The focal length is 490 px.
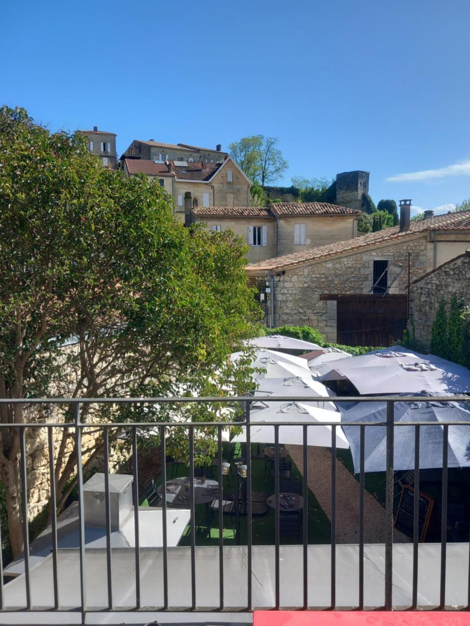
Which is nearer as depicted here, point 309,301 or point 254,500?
point 254,500

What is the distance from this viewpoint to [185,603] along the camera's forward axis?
277 cm

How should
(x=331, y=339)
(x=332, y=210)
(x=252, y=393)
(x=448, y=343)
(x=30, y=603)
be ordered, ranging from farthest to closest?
(x=332, y=210) → (x=331, y=339) → (x=448, y=343) → (x=252, y=393) → (x=30, y=603)

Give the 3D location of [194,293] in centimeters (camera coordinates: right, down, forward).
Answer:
(-49, -24, 598)

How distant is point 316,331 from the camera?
69.3 feet

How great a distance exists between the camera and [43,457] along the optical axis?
7.92 metres

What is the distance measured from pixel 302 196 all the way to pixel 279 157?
6.78 meters

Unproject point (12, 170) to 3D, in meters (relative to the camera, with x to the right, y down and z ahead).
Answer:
(-2.26, -1.45, 4.98)

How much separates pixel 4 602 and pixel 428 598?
245cm

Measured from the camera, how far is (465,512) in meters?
7.61

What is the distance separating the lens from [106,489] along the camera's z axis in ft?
7.97

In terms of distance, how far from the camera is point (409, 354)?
12922mm

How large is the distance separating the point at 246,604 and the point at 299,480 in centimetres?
675

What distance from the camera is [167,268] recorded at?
19.1 ft

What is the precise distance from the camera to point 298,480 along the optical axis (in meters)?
9.08

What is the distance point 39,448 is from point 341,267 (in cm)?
1739

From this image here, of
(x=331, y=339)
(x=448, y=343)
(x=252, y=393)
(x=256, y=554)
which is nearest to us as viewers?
(x=256, y=554)

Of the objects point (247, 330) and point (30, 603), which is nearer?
point (30, 603)

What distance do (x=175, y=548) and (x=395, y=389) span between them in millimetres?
7392

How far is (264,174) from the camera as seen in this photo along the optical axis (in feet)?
191

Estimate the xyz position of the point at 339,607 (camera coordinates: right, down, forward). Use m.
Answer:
(0.55, 1.55, 2.57)

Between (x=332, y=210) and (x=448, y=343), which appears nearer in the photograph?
(x=448, y=343)

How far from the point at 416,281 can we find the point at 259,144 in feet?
146
